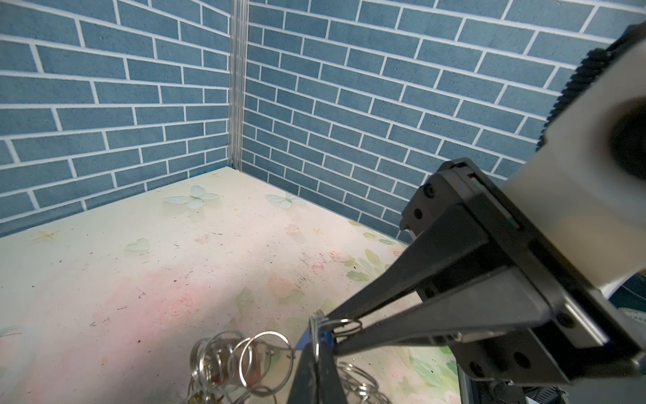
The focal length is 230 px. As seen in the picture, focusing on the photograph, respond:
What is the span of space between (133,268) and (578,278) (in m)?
0.48

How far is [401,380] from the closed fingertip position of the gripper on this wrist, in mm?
294

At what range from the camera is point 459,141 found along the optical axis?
1.706 ft

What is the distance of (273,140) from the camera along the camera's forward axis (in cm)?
72.2

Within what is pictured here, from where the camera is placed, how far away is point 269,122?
704 millimetres

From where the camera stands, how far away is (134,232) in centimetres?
42.5

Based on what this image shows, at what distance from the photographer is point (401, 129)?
21.96 inches

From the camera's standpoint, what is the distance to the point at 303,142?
0.68m

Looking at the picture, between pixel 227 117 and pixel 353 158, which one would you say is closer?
pixel 353 158

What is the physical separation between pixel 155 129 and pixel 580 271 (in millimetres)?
681

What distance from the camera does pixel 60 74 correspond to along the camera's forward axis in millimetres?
366

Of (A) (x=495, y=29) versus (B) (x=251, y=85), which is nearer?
(A) (x=495, y=29)

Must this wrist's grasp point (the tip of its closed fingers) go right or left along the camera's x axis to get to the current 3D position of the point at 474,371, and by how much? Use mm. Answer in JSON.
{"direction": "right", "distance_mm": 75}

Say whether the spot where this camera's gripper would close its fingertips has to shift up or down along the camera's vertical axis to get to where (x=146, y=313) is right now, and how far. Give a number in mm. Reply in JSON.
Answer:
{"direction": "down", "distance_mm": 67}

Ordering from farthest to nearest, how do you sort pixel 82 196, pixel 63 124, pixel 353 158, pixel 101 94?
pixel 353 158
pixel 82 196
pixel 101 94
pixel 63 124

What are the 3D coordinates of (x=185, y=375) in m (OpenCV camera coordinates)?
(-0.150, 0.167, 0.263)

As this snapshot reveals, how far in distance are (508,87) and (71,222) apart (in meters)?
0.87

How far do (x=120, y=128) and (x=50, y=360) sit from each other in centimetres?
40.2

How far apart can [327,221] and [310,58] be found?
0.40 m

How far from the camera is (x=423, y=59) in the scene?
48.9 cm

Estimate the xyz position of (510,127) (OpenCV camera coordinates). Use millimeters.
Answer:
(411, -183, 474)

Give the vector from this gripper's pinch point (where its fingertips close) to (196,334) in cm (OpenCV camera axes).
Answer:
(-15.6, 9.0, 20.9)

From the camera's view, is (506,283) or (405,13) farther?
(405,13)

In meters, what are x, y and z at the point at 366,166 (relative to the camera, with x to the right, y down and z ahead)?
(0.146, -0.141, 0.630)

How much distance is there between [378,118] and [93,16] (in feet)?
1.86

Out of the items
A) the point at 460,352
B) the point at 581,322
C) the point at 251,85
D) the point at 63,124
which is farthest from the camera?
the point at 251,85

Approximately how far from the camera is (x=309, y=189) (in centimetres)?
73.9
